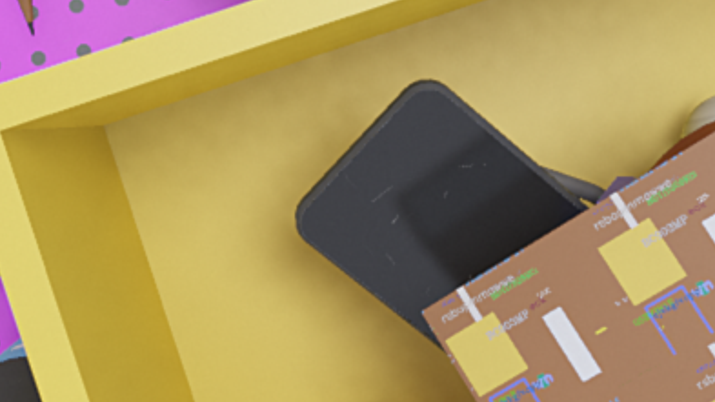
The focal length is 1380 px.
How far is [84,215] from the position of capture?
466mm

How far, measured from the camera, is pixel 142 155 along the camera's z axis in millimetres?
590

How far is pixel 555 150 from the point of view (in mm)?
599

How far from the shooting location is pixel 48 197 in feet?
1.351

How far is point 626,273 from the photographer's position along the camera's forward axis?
17.12 inches

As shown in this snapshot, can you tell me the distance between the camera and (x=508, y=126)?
59.7 centimetres

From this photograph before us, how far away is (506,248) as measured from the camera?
19.65 inches

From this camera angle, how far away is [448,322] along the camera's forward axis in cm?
44.9

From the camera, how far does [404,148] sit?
18.98 inches
